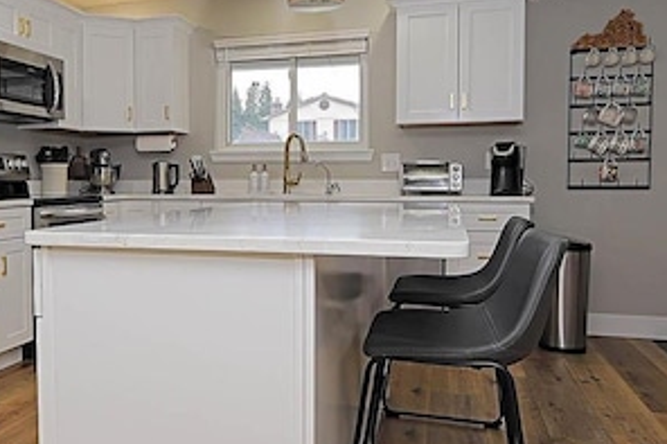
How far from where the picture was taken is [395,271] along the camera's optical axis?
4154 mm

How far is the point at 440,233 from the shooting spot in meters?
1.68

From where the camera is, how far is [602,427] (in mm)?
3160

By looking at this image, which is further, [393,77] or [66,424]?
[393,77]

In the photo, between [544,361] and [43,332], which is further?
[544,361]

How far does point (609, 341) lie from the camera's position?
4832 millimetres

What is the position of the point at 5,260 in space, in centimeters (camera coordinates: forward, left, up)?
(352, 175, -21)

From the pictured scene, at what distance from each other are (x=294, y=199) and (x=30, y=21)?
2.05 metres

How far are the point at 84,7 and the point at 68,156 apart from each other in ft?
4.53

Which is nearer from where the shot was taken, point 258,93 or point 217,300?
point 217,300

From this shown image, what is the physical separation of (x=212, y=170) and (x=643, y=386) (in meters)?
3.15

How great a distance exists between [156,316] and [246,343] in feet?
0.72

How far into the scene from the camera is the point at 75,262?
158cm

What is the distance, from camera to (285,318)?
4.88 ft

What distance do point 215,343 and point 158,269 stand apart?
0.69ft

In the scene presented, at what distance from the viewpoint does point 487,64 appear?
471cm

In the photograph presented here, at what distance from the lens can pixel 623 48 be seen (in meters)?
4.85

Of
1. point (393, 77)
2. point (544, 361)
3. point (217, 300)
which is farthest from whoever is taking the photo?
point (393, 77)

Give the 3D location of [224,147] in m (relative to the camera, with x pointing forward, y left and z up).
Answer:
(5.34, 0.86, 0.57)

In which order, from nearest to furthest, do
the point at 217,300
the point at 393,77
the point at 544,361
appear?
the point at 217,300 < the point at 544,361 < the point at 393,77

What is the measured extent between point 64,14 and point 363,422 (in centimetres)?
379

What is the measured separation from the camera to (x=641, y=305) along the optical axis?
16.3ft

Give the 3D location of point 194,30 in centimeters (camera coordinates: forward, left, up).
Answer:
(528, 108, 147)
